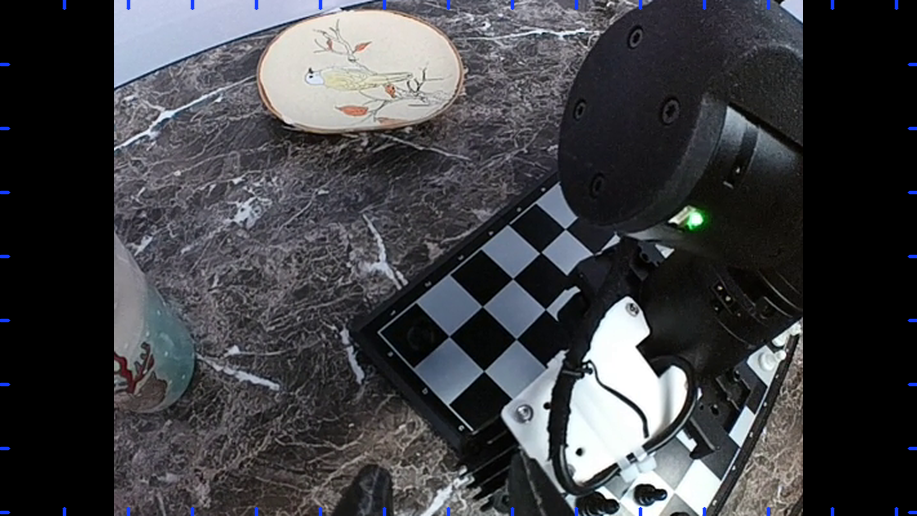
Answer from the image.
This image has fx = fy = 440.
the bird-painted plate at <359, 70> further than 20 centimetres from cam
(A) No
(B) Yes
(B) Yes
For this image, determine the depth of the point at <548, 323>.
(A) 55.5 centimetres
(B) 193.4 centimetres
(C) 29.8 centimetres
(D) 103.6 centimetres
(C) 29.8 centimetres
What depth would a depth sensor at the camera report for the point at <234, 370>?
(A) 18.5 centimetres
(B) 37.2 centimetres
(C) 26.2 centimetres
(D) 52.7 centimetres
(C) 26.2 centimetres
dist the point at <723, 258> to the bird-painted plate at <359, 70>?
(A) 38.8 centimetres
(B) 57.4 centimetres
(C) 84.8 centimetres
(A) 38.8 centimetres
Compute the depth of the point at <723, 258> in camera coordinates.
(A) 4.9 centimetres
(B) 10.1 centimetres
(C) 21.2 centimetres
(B) 10.1 centimetres
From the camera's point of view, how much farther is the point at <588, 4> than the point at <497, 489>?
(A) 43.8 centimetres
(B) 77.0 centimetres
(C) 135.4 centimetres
(A) 43.8 centimetres
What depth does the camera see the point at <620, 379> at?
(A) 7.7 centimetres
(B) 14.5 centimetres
(B) 14.5 centimetres
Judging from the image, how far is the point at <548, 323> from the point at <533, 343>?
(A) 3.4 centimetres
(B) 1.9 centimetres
(B) 1.9 centimetres
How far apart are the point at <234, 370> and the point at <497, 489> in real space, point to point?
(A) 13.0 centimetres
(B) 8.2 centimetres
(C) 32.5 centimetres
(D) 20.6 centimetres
(D) 20.6 centimetres
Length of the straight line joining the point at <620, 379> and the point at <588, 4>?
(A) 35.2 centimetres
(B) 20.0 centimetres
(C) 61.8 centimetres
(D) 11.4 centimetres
(C) 61.8 centimetres
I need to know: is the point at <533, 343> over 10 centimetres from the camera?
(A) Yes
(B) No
(A) Yes
